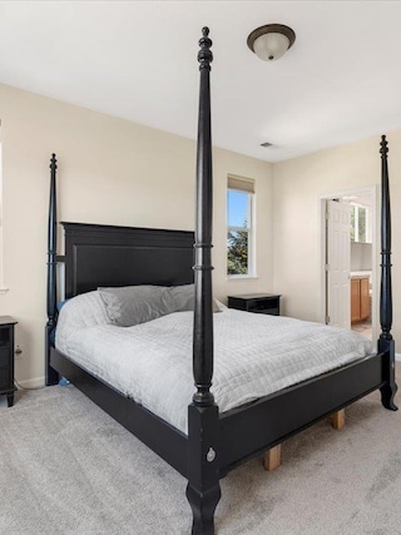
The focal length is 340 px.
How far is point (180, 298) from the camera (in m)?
3.398
